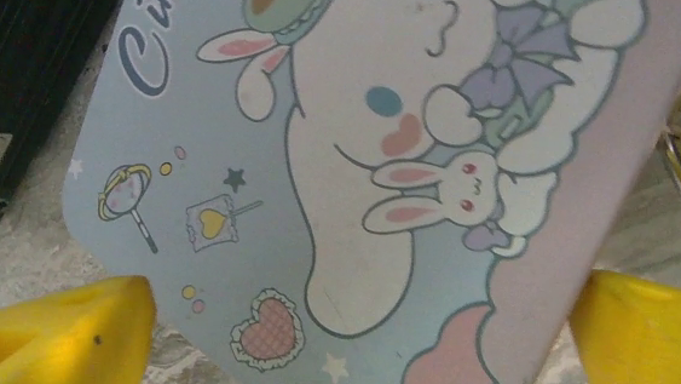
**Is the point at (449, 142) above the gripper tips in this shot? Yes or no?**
Yes

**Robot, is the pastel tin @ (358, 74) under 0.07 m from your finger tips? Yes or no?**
Yes

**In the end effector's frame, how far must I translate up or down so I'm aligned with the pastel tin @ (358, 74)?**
0.039 m up

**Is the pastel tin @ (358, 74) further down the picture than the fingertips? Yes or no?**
No

